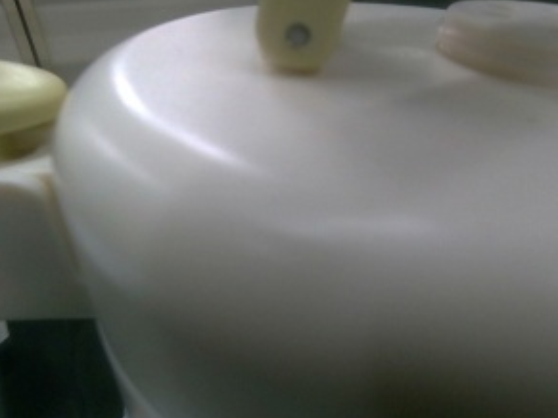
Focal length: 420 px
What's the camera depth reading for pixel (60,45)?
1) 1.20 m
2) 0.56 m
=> 1
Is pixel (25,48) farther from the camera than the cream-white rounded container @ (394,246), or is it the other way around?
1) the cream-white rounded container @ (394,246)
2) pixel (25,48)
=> 2
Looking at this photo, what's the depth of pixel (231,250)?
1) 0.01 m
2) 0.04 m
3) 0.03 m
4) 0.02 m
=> 2
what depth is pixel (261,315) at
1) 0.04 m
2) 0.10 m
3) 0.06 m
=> 1
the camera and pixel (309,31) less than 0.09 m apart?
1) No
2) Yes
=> 2
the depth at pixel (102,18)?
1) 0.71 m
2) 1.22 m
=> 2
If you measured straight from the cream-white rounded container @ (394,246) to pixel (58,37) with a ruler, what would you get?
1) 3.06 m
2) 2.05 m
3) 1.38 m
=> 3
